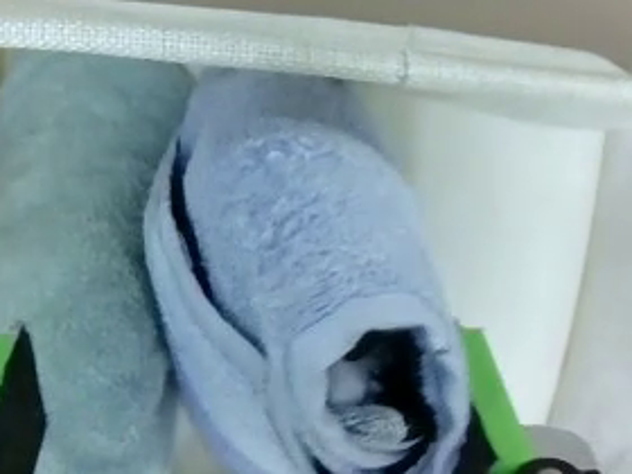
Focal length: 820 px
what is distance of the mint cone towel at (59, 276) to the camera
Approximately 23.2 cm.
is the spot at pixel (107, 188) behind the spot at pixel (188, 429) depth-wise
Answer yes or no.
No.
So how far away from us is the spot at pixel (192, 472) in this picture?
Maybe 36.5 cm.
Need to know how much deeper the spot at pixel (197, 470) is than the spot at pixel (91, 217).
That's about 12.0 cm.
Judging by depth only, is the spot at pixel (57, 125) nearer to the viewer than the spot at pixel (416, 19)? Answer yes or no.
Yes.
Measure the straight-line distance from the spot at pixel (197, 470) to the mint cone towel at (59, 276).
Best guess: 16.5 cm.
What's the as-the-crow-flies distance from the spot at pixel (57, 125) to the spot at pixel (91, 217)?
Best guess: 3.7 cm.
